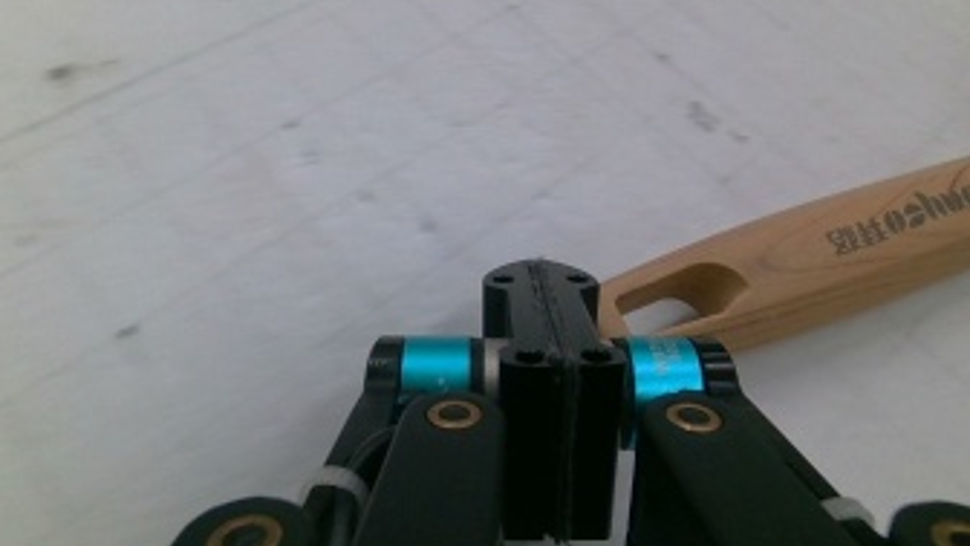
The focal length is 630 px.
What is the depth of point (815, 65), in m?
0.166
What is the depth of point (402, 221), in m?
0.130
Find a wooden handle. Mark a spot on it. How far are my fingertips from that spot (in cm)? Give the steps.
Where the fingertips would meet: pixel (527, 327), depth ≈ 11.4 cm
Wooden handle: pixel (818, 261), depth ≈ 11.5 cm
Ahead = object depth - fingertip depth = 11.5 - 11.4 = 0.1 cm
Right of the fingertips ≈ 5.4 cm
Down from the fingertips ≈ -1.2 cm
Total distance = sqrt(ahead^2 + right^2 + down^2) = sqrt(0.1^2 + 5.4^2 + (-1.2)^2) = 5.5 cm
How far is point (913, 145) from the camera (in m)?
0.155
